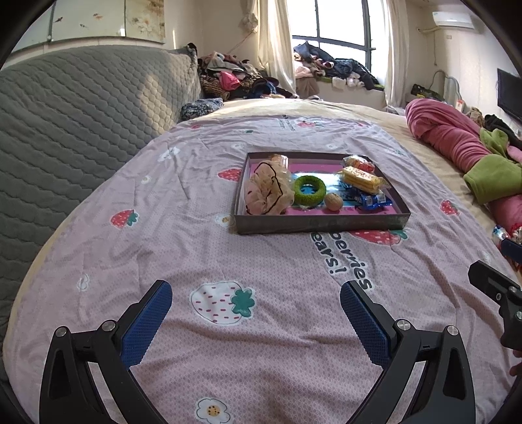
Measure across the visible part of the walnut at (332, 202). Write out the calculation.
True size ≈ 3.4 cm
Edges: (324, 198), (342, 207)
Size in the image = √((342 - 324)² + (207 - 198)²) = 20 px
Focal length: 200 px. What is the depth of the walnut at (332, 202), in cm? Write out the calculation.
Distance = focal length · true size / size in the image = 200 · 3.4 / 20 = 34.0 cm
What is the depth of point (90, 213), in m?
0.352
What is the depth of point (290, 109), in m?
1.051
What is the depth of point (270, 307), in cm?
21.1
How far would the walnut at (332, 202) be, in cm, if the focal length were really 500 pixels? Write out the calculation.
Distance = focal length · true size / size in the image = 500 · 3.4 / 20 = 85.0 cm
